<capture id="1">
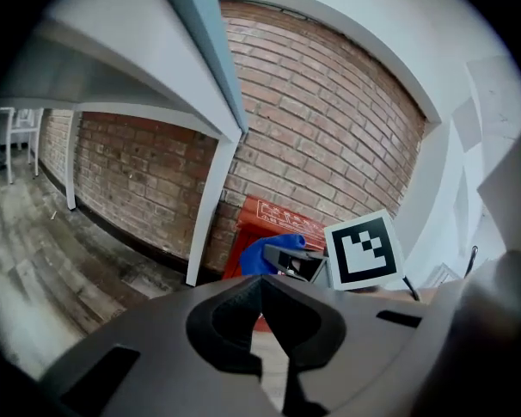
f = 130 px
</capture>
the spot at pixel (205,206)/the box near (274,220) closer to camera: box near (274,220)
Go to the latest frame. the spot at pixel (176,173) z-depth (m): 0.461
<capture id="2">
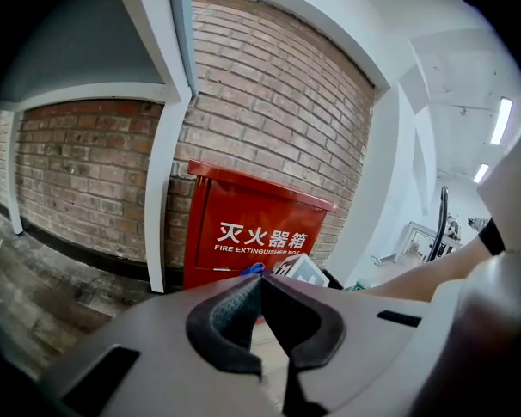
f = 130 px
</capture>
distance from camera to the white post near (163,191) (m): 0.330
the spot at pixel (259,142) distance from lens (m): 0.443
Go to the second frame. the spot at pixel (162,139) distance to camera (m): 0.278
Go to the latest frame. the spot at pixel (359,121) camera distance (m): 0.577
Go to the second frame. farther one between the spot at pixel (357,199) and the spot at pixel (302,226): spot at pixel (357,199)
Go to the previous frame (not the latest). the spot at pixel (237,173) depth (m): 0.473
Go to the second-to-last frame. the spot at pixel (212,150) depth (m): 0.441
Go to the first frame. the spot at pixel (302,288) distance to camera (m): 0.078
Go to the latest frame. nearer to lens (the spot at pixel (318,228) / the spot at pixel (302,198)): spot at pixel (302,198)
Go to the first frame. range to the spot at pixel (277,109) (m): 0.408
